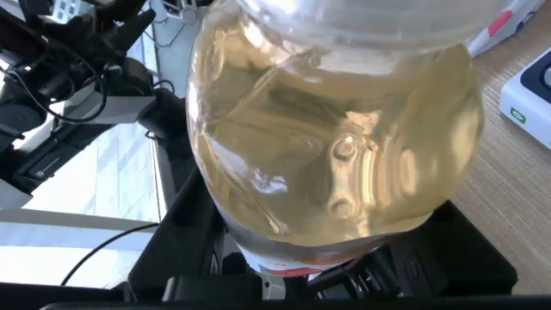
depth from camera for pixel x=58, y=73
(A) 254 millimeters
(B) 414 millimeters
B

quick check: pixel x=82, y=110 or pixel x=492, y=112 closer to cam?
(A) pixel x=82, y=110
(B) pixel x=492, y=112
B

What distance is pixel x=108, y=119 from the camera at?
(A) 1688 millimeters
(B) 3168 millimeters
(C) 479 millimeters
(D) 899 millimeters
C

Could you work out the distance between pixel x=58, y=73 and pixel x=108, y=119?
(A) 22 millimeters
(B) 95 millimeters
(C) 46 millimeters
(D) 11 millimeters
B

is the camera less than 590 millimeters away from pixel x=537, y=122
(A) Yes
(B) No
A

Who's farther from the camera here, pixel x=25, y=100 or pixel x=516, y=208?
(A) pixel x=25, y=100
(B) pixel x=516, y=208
A

